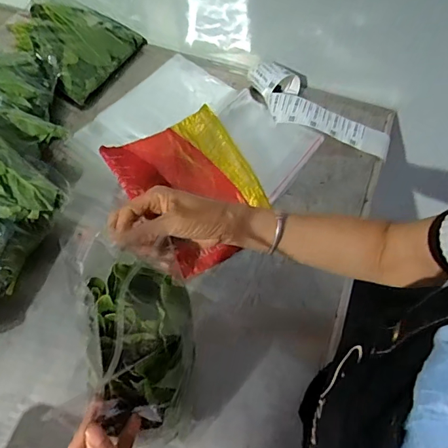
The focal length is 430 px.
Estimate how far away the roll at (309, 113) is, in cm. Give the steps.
Endpoints: (251, 70), (383, 160)
True size ≈ 32.3 cm
Apparent size = √((383 - 251)² + (160 - 70)²) = 160 px
Distance from the camera = focal length × true size / apparent size = 430 × 32.3 / 160 = 86.8 cm
